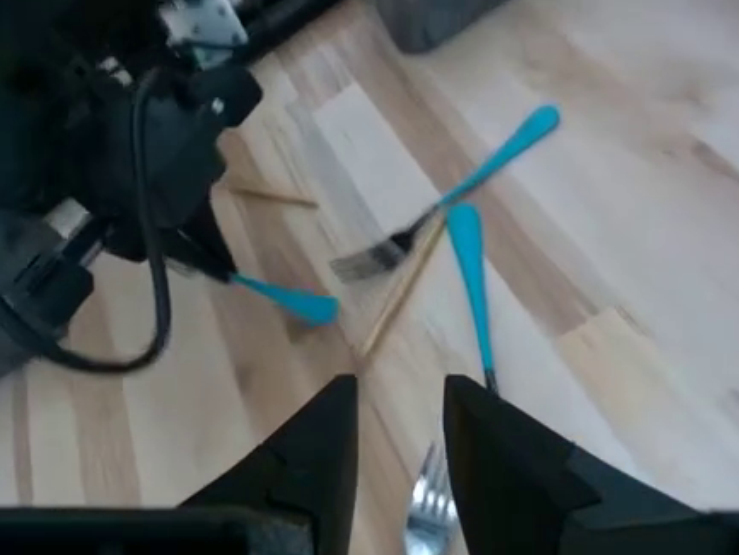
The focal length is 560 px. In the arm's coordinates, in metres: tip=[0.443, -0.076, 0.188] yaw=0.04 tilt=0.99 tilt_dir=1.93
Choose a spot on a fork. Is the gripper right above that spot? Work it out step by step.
Fork: pixel (430, 518)
Where the gripper would land: (548, 540)
Error right in the picture ≈ -0.053 m
Error up in the picture ≈ 0.014 m
Picture right, in the arm's axes = (cos(yaw), sin(yaw)) = (cos(0.04), sin(0.04)) = (0.999, 0.040)
Picture up, in the arm's axes = (-sin(yaw), cos(yaw)) = (-0.040, 0.999)
Move = error right · picture right + error up · picture up = -0.053 · (0.999, 0.040) + 0.014 · (-0.040, 0.999) = (-0.054, 0.012) m
Target = tip + move = (0.443, -0.076) + (-0.054, 0.012) = (0.389, -0.064) m
Length of the move = √((-0.054)² + 0.012²) = 0.055 m
Lined up (within 0.02 m)? 0.055 ≥ 0.02, so no
